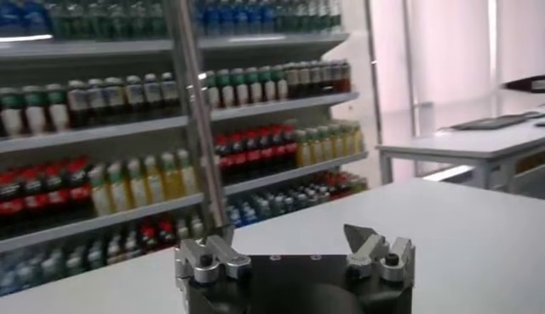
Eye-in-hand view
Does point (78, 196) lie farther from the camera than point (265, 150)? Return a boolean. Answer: False
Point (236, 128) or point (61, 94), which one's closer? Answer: Point (61, 94).
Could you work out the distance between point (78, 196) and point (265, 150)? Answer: 82.2 centimetres.
